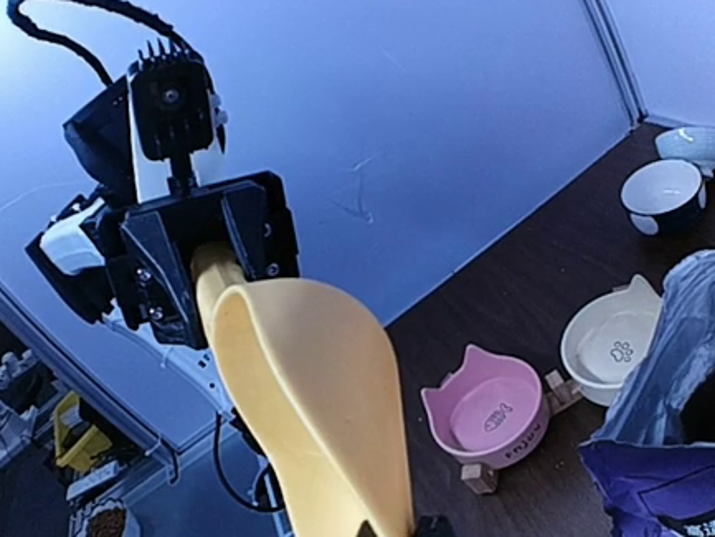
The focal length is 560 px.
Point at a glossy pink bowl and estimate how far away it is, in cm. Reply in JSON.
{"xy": [486, 412], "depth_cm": 59.4}
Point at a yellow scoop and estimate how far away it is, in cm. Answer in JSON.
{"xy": [307, 362], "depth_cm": 10.8}
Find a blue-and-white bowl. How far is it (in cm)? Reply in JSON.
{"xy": [662, 194], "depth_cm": 65.0}
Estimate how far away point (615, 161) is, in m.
0.865
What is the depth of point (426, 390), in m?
0.600
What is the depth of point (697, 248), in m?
0.633
